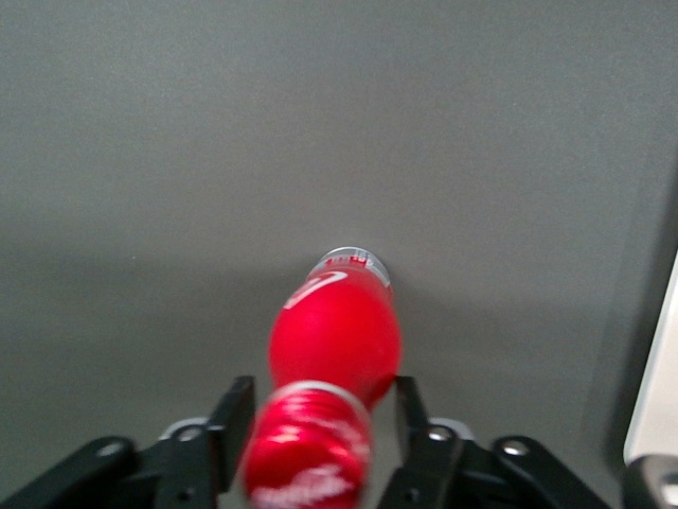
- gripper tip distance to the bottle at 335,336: 2.9 cm
